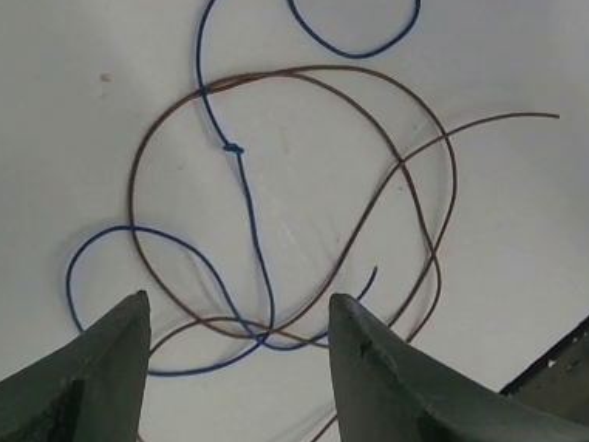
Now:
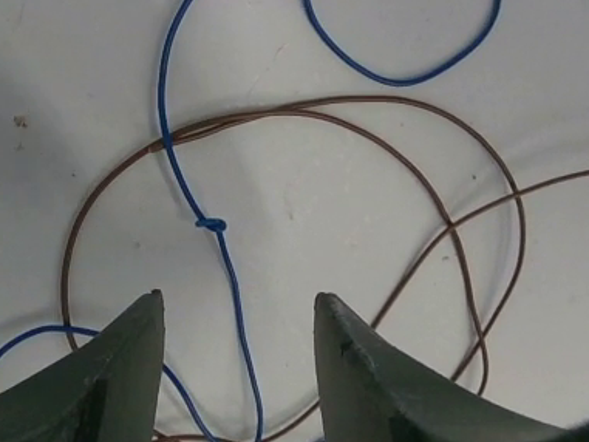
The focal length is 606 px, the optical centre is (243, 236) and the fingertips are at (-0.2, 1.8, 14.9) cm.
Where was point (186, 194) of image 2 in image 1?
[217, 129]
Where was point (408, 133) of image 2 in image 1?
[366, 93]
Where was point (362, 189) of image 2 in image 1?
[336, 132]
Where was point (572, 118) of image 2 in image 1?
[479, 83]
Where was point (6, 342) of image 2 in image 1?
[88, 239]
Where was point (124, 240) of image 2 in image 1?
[172, 164]
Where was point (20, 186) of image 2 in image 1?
[102, 122]
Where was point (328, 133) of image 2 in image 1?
[311, 91]
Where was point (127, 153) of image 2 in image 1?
[174, 101]
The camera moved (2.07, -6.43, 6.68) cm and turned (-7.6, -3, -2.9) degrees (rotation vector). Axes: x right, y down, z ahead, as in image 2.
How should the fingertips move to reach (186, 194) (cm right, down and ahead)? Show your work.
Same point in image 1: (217, 129)
Lens distortion: small
Without the rotation = (217, 129) rotated by (7.6, 3, 2.9) degrees = (256, 43)
Shift in y = 43 - 194 = -151 px
Pixels from centre = 43 - 236 = -193 px
Depth = (focal length * move down - pixels from centre * move ahead) / shift = (606 * (-6.43) - (-193) * 6.68) / (-151) = (-3896.58 - (-1289.24)) / (-151) = -2607.34 / (-151) = 17.3 cm
Right of the camera = (x - centre x) * depth / focal length = (186 - 243) * 17.3 / 606 = -1.6 cm
Down from the camera = (y - centre y) * depth / focal length = (194 - 236) * 17.3 / 606 = -1.2 cm
From the fingertips = (right, down, depth) - fingertips = (-1.6, -1.2, 17.3) - (-0.2, 1.8, 14.9) = (-1.4, -3.0, 2.4) cm
Between the fingers? no
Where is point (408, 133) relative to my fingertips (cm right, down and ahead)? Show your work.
Same point in image 1: (366, 93)
Lens distortion: small
Without the rotation = (366, 93) rotated by (7.6, 3, 2.9) degrees = (415, 10)
Shift in y = 10 - 133 = -123 px
Pixels from centre = 10 - 236 = -226 px
Depth = (focal length * move down - pixels from centre * move ahead) / shift = (606 * (-6.43) - (-226) * 6.68) / (-123) = (-3896.58 - (-1509.68)) / (-123) = -2386.9 / (-123) = 19.4 cm
Right of the camera = (x - centre x) * depth / focal length = (408 - 243) * 19.4 / 606 = 5.3 cm
Down from the camera = (y - centre y) * depth / focal length = (133 - 236) * 19.4 / 606 = -3.3 cm
From the fingertips = (right, down, depth) - fingertips = (5.3, -3.3, 19.4) - (-0.2, 1.8, 14.9) = (5.5, -5.1, 4.5) cm
Between the fingers? no
